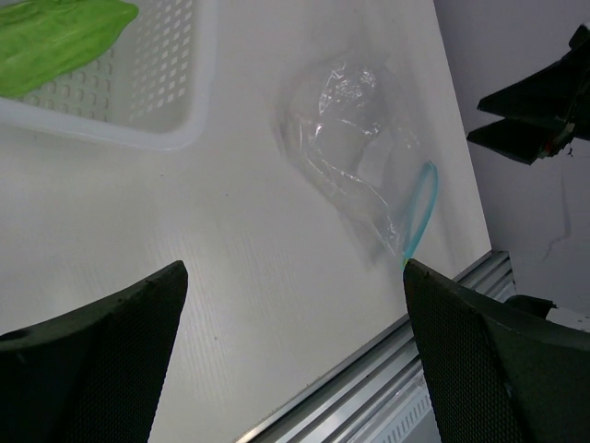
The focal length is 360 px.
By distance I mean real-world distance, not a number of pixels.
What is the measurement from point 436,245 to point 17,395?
0.630m

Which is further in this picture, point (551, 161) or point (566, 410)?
point (551, 161)

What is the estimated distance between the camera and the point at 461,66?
2.559ft

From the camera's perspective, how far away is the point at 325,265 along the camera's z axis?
44.4 cm

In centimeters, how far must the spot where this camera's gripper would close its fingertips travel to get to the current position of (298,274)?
26.9

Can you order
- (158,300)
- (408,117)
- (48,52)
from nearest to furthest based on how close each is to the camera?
(158,300) → (48,52) → (408,117)

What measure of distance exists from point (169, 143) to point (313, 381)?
1.028 feet

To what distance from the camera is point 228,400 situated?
0.340m

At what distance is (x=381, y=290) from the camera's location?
1.661 feet

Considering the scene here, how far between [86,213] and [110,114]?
0.283 ft

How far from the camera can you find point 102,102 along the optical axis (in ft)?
0.991

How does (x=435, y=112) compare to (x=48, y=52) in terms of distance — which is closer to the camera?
(x=48, y=52)

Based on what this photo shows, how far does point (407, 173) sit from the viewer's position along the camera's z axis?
0.582 m

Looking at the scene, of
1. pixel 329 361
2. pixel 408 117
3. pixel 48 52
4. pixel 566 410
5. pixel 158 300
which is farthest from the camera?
pixel 408 117

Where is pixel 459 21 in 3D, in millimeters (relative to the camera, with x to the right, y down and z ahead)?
(349, -416, 761)

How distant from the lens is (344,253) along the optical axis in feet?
1.531

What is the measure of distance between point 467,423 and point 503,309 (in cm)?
3.2

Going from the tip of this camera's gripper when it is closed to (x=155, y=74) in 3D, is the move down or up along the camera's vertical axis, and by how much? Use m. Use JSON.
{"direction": "up", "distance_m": 0.132}

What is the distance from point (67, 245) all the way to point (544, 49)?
82.6cm

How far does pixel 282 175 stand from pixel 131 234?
0.179 m

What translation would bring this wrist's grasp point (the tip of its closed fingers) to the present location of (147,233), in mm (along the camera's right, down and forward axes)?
(-126, -5, 162)

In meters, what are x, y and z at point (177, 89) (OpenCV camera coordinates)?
(-0.087, -0.094, 0.265)

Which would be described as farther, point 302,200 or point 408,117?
point 408,117

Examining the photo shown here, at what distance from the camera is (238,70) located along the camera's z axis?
395 millimetres

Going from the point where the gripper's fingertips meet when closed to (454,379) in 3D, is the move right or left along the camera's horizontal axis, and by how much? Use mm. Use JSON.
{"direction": "right", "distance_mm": 47}

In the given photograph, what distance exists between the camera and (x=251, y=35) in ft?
1.355

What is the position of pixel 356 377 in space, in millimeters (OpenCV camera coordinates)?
(77, 203, 454)
